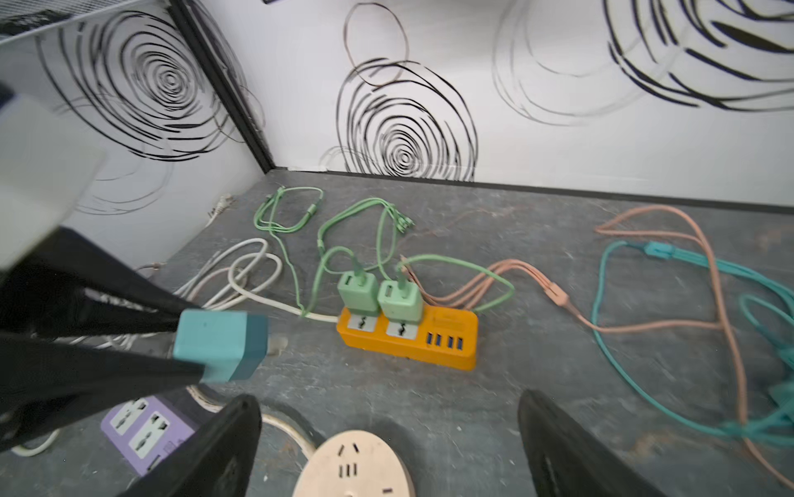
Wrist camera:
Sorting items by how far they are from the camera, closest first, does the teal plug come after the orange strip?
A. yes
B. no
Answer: B
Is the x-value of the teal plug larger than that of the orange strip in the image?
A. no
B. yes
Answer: A
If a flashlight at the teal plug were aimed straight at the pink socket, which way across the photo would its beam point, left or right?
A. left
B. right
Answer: B
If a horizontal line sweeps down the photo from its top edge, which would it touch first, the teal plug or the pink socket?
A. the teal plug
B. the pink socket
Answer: A
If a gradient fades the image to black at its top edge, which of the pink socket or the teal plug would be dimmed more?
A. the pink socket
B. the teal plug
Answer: B
